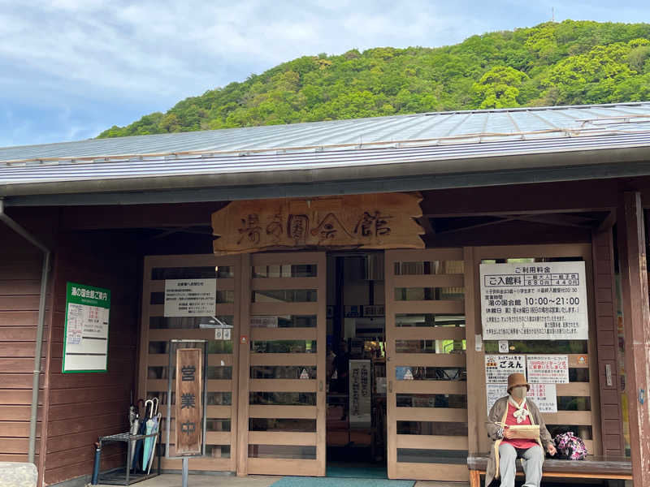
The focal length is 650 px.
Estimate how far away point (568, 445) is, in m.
5.996
